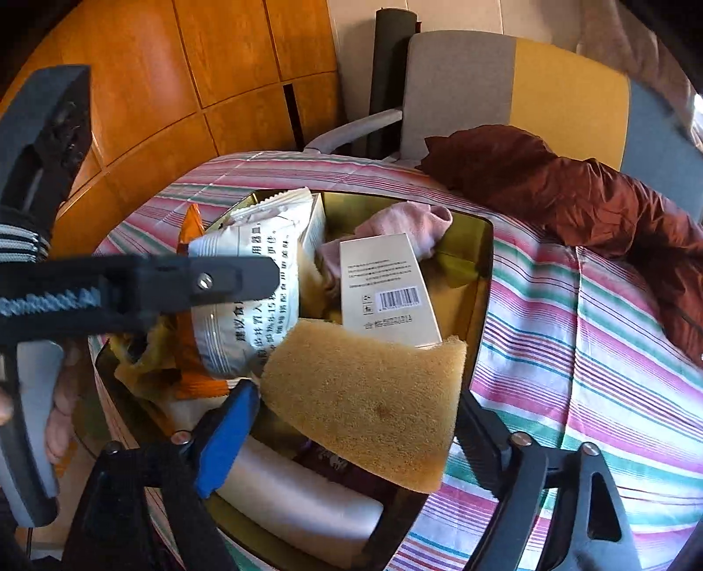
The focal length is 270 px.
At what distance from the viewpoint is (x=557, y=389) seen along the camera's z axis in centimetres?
15.3

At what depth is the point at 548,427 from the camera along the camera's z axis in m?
0.138

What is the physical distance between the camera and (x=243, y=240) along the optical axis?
0.127 meters

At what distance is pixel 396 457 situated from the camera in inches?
3.32

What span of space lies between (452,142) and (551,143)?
0.527 meters

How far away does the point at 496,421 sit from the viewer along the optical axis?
75mm

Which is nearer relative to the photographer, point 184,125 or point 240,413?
point 240,413

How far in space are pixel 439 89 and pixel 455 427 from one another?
96.0cm

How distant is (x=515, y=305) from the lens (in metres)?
0.213

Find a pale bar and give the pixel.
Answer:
[298,496]

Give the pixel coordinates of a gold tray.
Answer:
(483, 272)

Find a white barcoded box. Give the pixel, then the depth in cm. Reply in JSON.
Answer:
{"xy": [387, 289], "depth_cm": 15.4}

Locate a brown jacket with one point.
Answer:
(592, 197)

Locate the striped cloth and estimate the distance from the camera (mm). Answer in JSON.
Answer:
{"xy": [571, 351], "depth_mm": 169}

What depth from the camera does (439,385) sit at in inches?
3.54

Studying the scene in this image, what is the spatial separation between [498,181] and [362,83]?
1.207 meters

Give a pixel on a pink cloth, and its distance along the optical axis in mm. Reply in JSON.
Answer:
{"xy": [408, 224], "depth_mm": 207}

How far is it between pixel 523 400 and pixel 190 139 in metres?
1.066

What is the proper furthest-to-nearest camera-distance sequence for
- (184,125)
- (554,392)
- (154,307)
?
(184,125) > (554,392) > (154,307)

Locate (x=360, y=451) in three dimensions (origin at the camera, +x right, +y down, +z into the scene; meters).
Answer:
(0.004, 0.053, 0.090)

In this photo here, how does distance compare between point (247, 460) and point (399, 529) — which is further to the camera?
point (247, 460)

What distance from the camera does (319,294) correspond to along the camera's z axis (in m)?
0.209

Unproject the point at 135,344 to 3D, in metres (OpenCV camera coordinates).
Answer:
(-0.126, 0.022, 0.121)
